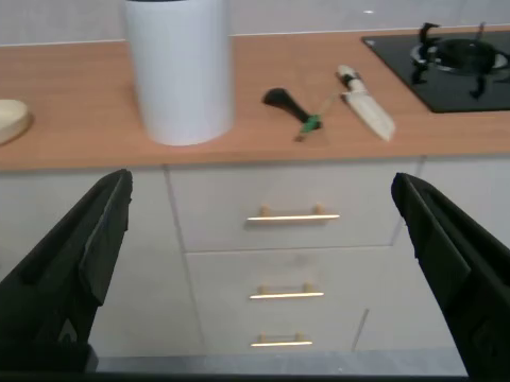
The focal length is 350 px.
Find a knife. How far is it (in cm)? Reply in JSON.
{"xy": [366, 104], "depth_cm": 50.3}
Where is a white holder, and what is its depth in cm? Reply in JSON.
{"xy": [174, 69], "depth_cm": 38.5}
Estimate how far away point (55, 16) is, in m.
0.810
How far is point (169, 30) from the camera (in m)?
0.362
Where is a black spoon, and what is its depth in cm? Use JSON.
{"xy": [285, 104], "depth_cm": 50.4}
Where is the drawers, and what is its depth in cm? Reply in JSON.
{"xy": [293, 216], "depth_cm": 51.3}
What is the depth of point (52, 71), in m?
0.693
